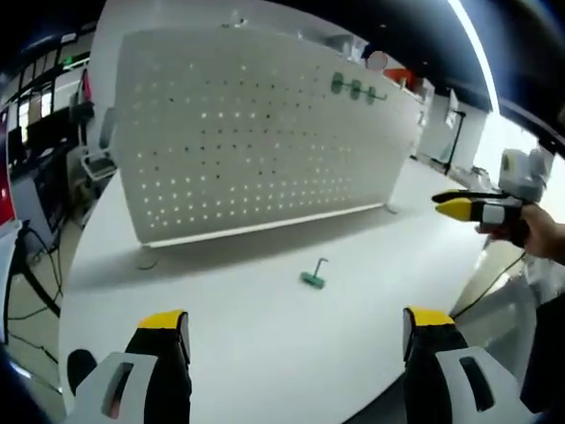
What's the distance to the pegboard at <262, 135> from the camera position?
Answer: 32.2 centimeters.
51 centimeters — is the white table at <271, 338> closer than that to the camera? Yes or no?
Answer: Yes.
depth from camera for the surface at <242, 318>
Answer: 25.5 centimeters.
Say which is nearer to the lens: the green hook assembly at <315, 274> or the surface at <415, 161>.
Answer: The green hook assembly at <315, 274>.
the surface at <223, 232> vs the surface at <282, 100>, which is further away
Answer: The surface at <223, 232>.
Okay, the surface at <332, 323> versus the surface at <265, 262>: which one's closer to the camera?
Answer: The surface at <332, 323>.
